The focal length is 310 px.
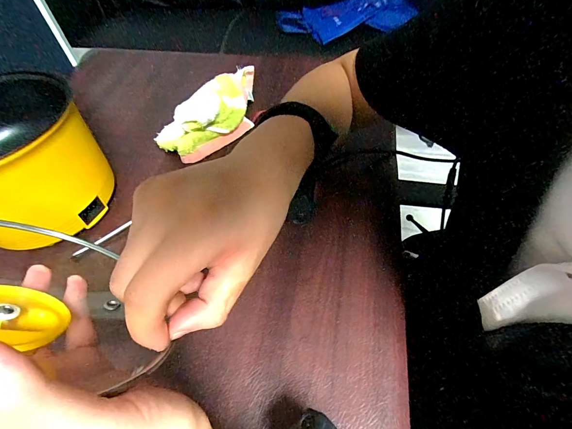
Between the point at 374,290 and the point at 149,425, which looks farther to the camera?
the point at 374,290

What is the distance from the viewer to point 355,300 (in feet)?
0.978

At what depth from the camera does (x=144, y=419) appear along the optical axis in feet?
0.358

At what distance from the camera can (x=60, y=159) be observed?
0.300 meters

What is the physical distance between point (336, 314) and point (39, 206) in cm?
30.8

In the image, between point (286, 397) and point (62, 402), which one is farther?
point (286, 397)

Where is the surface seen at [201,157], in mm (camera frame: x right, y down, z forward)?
(-117, -78, 430)

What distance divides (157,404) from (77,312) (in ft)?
0.323

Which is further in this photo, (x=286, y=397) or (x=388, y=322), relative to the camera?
(x=388, y=322)

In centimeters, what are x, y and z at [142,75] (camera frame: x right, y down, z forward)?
(-27.6, -26.6, 60.4)

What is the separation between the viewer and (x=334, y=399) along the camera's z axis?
0.245 metres

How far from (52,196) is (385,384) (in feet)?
1.176

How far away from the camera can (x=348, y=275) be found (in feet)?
1.042

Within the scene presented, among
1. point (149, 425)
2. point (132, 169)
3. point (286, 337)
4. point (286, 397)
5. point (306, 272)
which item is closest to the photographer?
point (149, 425)

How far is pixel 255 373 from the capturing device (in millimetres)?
259

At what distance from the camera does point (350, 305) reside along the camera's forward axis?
29.4 centimetres

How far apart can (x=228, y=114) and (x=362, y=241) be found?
0.855 feet

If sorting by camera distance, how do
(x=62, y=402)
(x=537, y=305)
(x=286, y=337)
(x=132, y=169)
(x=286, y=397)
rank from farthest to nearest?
(x=132, y=169) → (x=286, y=337) → (x=286, y=397) → (x=537, y=305) → (x=62, y=402)

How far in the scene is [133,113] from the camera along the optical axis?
625 millimetres

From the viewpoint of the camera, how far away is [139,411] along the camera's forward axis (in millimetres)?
109

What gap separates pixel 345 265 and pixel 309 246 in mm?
42

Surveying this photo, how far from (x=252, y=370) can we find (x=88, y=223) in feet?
0.832

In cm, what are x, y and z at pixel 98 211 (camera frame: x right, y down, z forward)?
(-22.1, -0.4, 36.0)
